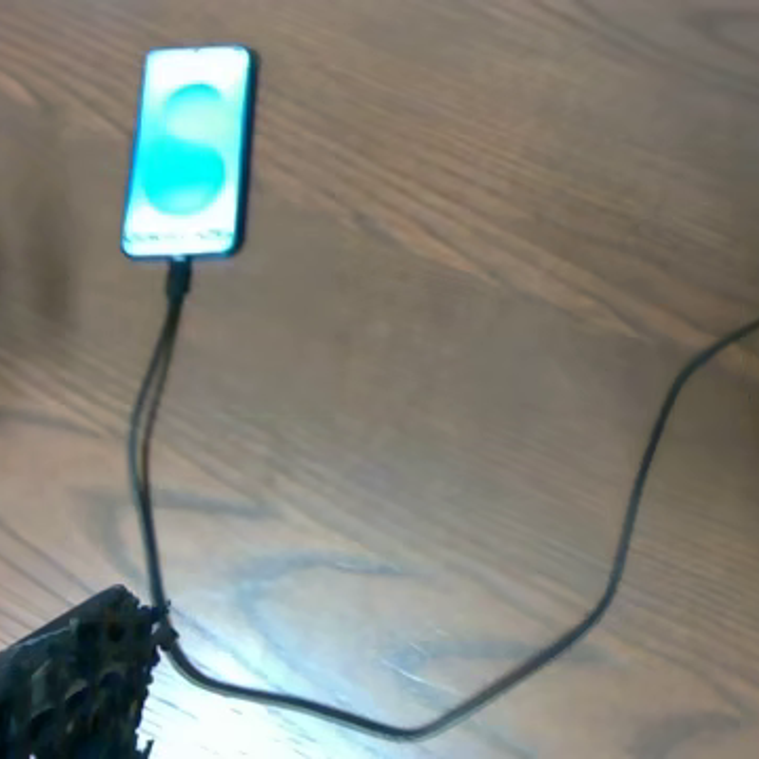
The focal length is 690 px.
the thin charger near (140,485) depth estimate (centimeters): 39.7
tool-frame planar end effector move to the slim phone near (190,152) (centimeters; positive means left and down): [18.1, -1.9]
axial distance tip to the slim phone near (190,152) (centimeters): 39.2
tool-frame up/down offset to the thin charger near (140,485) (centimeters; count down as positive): 15.2
